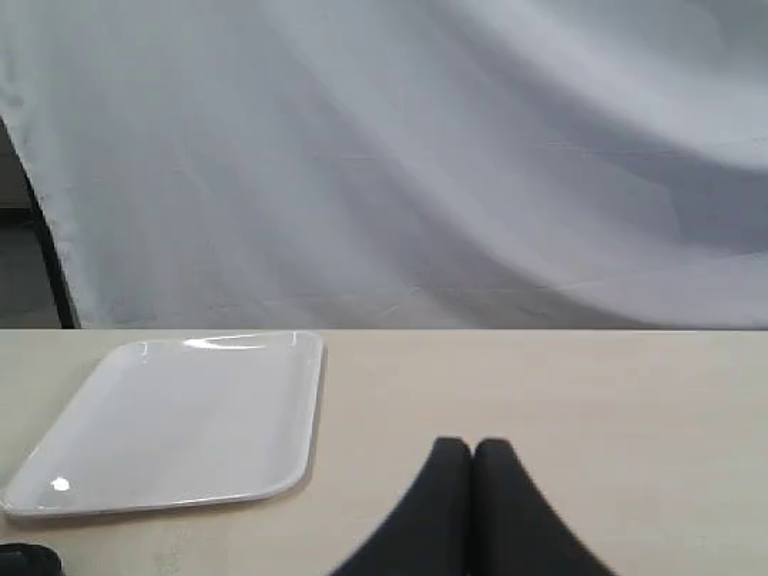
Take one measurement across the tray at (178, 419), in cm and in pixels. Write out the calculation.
Real span ≈ 21.2 cm
Opposite edges: (44, 434), (317, 412)
Span in the image = √((317 − 44)² + (434 − 412)²) = 274 px
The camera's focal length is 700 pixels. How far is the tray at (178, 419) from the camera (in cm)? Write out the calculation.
Distance = focal length × real span ÷ span in the image = 700 × 21.2 ÷ 274 = 54.2 cm
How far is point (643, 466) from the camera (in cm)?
50.3
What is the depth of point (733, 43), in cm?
70.5
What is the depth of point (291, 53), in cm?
70.5
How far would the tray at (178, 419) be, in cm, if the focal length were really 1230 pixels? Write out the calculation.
Distance = focal length × real span ÷ span in the image = 1230 × 21.2 ÷ 274 = 95.2 cm
